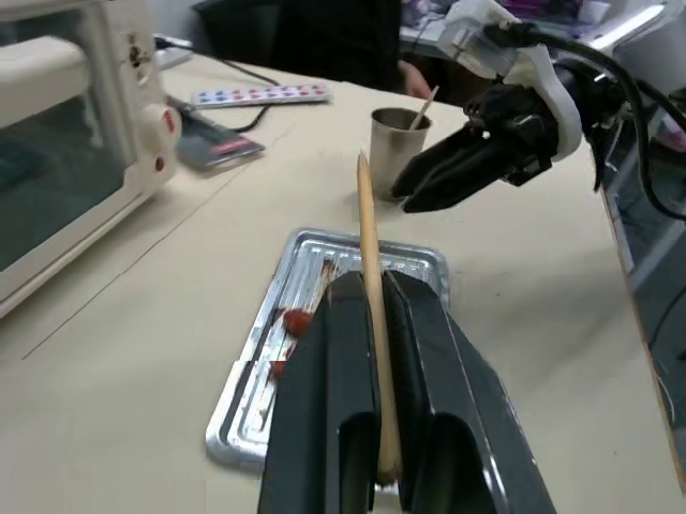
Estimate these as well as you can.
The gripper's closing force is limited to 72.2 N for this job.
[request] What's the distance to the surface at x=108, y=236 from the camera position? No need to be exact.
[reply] 37 cm
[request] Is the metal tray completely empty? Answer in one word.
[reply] No
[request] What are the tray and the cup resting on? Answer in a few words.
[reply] A pale beige tabletop
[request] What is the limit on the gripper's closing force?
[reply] The gripper's closing force is limited to 72.2 N.
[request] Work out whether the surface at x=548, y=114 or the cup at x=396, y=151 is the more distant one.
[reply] the cup at x=396, y=151
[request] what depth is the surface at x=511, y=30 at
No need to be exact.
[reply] 25 cm
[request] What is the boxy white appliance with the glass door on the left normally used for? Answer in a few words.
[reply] Heating or cooking food
